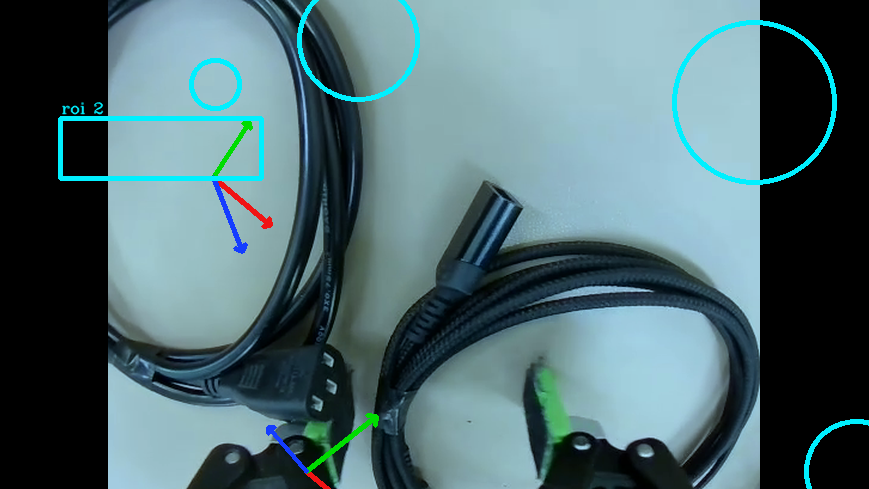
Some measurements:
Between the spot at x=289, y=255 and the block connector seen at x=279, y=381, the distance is 3.9 centimeters.
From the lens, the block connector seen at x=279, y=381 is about 12.2 centimeters away.
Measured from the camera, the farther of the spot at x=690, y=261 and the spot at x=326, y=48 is the spot at x=690, y=261.
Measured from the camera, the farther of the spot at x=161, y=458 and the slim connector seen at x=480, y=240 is the spot at x=161, y=458.
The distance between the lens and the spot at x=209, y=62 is 11.7 centimeters.
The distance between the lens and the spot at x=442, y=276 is 12.6 centimeters.
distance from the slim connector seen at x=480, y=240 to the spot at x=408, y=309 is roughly 3.9 centimeters
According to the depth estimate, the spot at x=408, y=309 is 14.3 centimeters from the camera.
